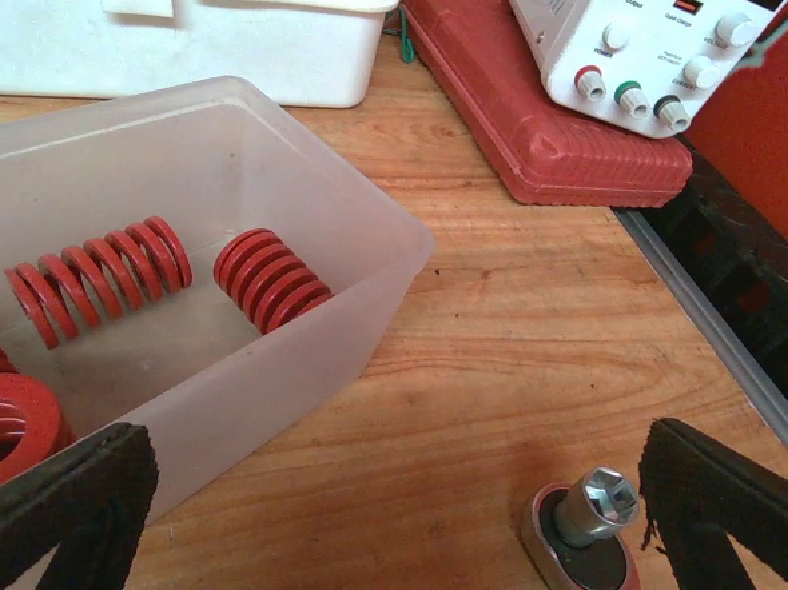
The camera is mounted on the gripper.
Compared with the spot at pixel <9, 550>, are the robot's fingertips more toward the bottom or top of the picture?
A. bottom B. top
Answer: B
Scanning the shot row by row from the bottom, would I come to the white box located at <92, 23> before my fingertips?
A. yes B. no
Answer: B
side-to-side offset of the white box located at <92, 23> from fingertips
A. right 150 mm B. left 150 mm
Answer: B
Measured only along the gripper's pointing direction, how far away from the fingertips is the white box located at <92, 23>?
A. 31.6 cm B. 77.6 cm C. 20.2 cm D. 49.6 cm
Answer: C
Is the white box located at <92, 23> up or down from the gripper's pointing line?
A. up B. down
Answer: A
